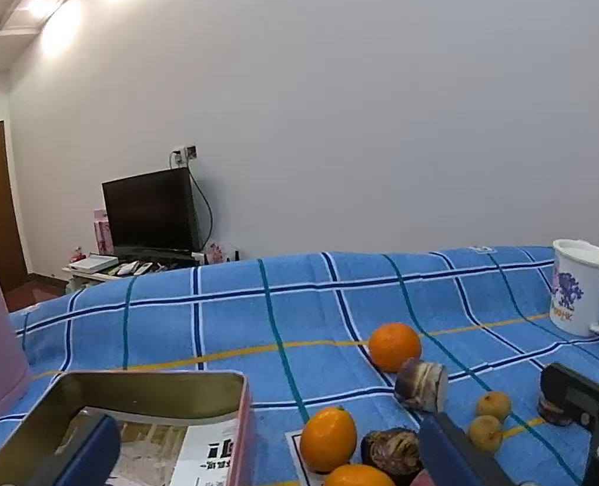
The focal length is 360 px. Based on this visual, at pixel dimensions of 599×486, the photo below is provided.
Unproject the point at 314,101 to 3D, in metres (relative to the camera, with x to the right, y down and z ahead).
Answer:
(0.073, -0.605, 1.448)

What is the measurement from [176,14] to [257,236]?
1394 mm

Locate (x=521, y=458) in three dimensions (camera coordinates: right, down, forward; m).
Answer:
(0.153, 0.132, 0.173)

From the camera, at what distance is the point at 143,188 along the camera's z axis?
1842mm

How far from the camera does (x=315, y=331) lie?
35.3 cm

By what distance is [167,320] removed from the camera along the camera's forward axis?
34.4 cm

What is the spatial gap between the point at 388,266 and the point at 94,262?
2093 mm

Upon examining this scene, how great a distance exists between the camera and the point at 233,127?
1.66 m

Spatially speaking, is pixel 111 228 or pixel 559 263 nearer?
pixel 559 263

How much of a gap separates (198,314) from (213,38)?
1721 mm

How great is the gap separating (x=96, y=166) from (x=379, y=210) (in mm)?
2003

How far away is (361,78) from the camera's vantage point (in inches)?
52.47

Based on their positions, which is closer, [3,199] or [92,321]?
[92,321]

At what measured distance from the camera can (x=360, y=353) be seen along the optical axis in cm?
32.2

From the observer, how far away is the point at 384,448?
0.579 feet

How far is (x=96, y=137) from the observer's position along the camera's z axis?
221.1cm

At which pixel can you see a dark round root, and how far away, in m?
(391, 450), 0.173 m

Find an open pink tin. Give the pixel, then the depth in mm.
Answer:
[149, 377], 221 mm
